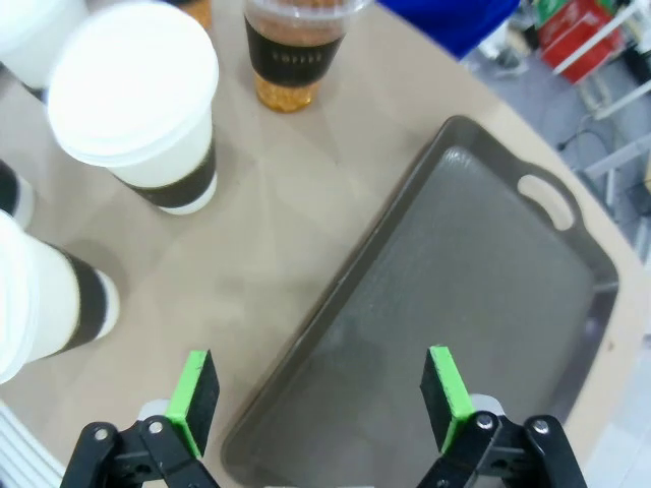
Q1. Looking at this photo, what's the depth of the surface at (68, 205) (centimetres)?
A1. 27.4 centimetres

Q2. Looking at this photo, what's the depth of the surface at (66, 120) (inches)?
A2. 5.1 inches

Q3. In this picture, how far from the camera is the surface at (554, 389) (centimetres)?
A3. 33.1 centimetres

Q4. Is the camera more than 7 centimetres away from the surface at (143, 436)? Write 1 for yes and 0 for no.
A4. 1

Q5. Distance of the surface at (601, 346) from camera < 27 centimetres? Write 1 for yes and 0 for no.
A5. 0

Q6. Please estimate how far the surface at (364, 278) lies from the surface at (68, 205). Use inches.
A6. 10.8 inches

